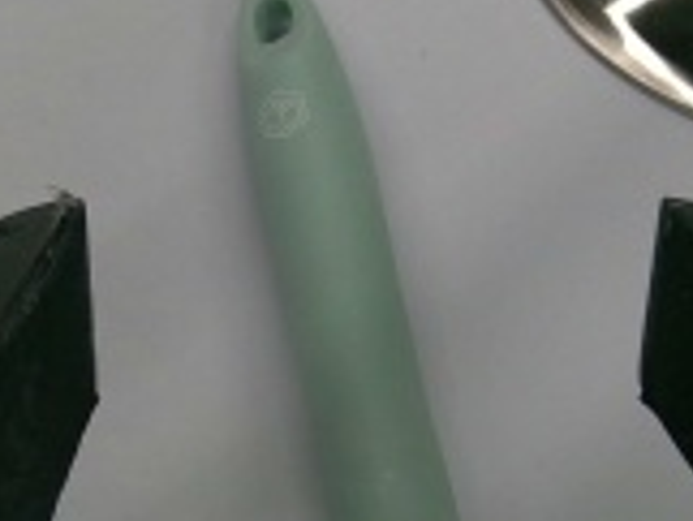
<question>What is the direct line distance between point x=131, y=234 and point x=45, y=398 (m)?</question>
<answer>0.116</answer>
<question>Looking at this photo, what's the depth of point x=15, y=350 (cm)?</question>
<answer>7.6</answer>
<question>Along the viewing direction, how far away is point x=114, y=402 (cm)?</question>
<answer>18.6</answer>
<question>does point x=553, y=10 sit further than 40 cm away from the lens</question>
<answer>nope</answer>
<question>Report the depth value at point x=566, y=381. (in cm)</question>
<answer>19.4</answer>
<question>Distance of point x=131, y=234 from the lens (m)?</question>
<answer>0.197</answer>
